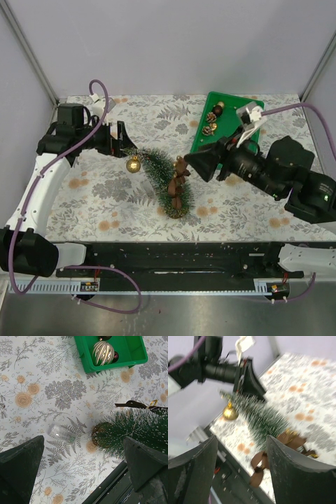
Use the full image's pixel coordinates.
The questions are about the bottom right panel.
From this vantage point, how far off is the spot at column 270, row 463? In cm, please.
Answer:
I'd say 12.8 cm.
Pick the nearer of the spot at column 189, row 344 and the tree near column 264, row 418.
Answer:
The tree near column 264, row 418 is nearer the lens.
Is it the spot at column 274, row 430 or the spot at column 172, row 356 that's closer to the camera?
Answer:
The nearer one is the spot at column 274, row 430.
How far back from the lens is the spot at column 302, row 352? In cm, please.
Answer:
82.9 cm.
What depth would a depth sensor at the camera report for the spot at column 335, row 440? In cm, please.
Answer:
That's 52.3 cm.
